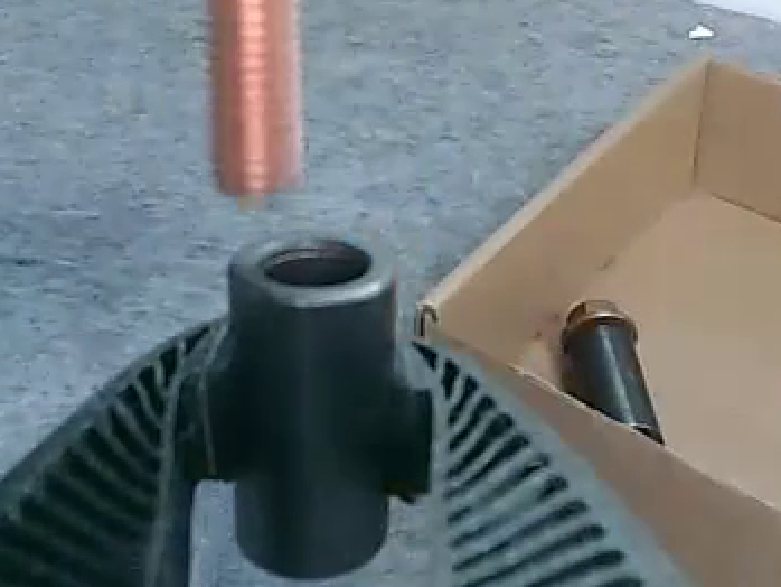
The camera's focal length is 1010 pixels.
Along the camera's viewing axis, the black sleeve is 11 cm out.
The longest visible dimension of the black sleeve is 4 cm.
